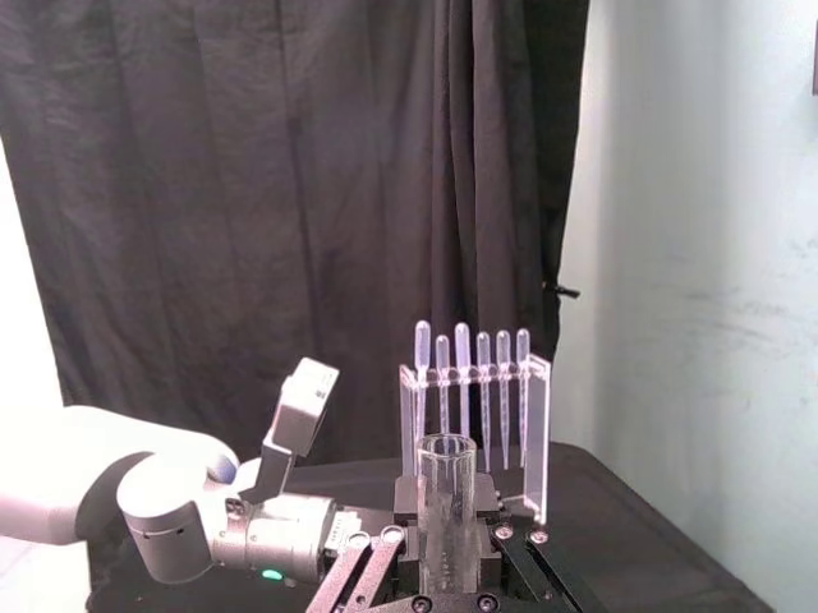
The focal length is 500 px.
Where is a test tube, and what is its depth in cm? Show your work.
Pixel: (447, 456)
Edge pixels: (418, 514), (475, 513)
Span in the image = √((475 − 418)² + (514 − 513)²) = 57 px
Physical span ≈ 1.6 cm
Distance from the camera = focal length × physical span / span in the image = 500 × 1.6 / 57 = 14.0 cm
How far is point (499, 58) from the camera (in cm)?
84.5
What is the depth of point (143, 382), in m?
1.26
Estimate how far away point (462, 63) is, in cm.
91.8
